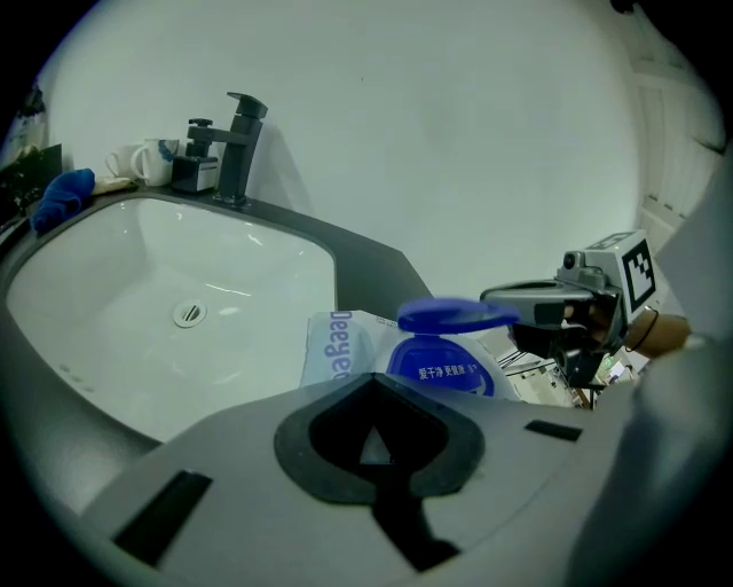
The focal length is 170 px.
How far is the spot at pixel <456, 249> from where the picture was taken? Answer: 0.47 m.
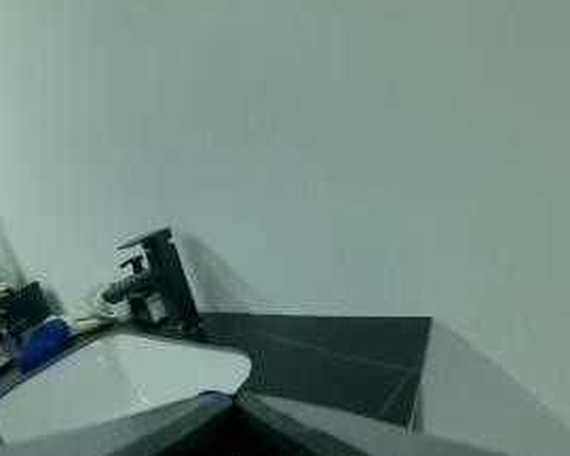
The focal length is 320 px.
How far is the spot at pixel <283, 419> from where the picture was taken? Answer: 0.08 m.
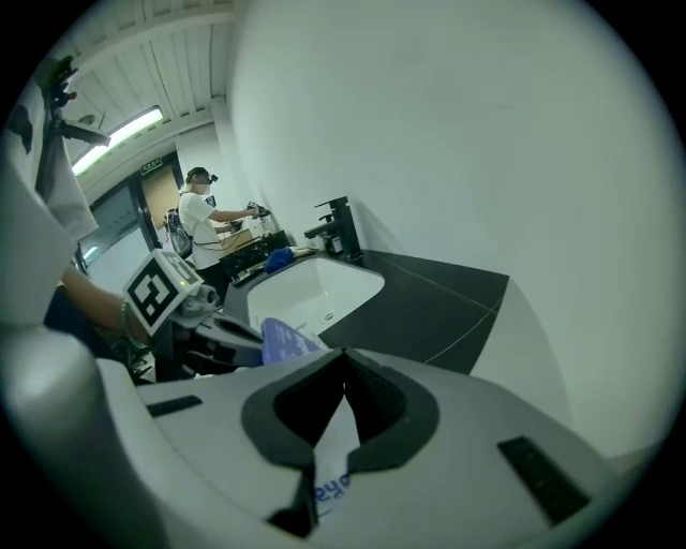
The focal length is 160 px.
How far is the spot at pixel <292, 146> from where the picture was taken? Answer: 0.57 m.
